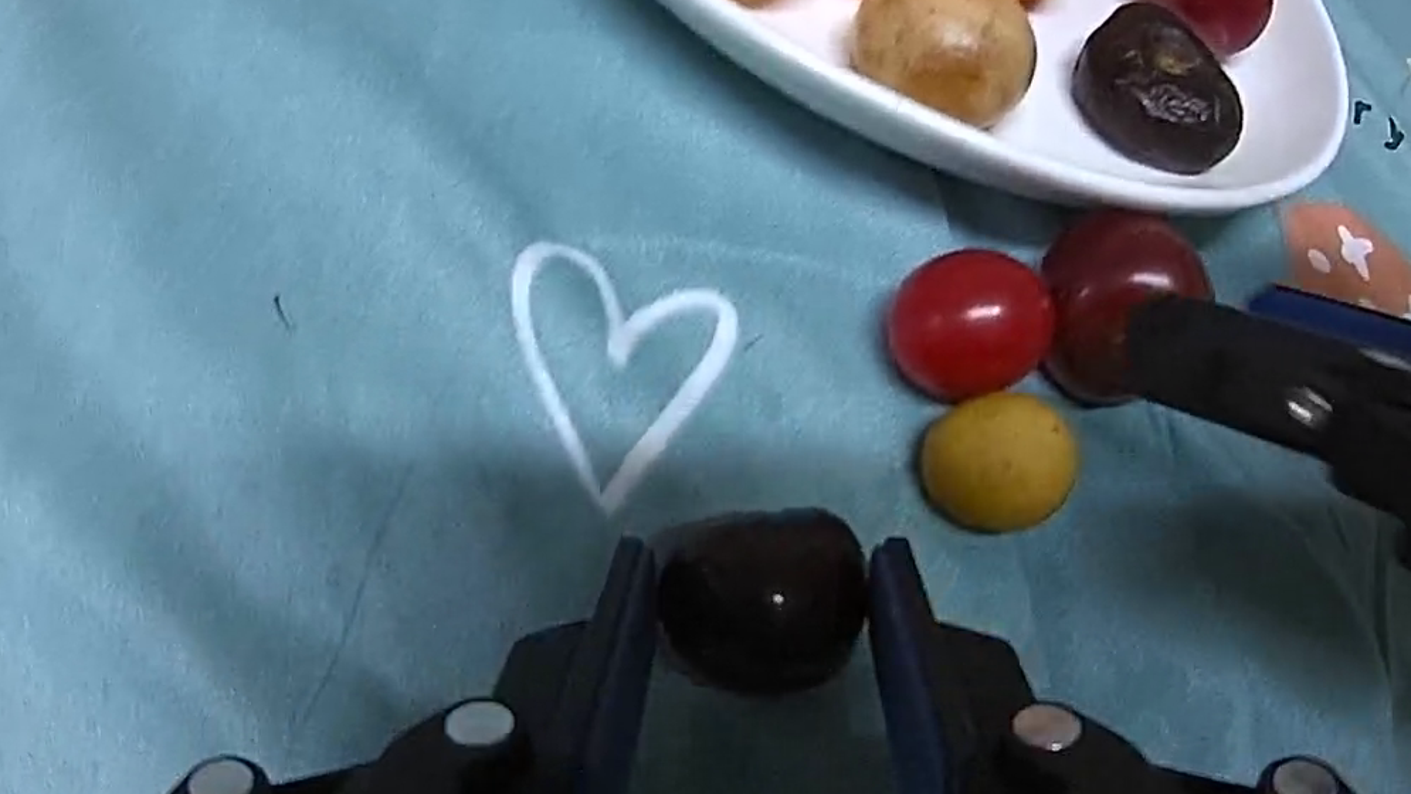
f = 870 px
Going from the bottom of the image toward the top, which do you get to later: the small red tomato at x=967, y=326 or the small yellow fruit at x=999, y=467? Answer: The small red tomato
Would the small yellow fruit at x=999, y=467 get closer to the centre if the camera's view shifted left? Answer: No
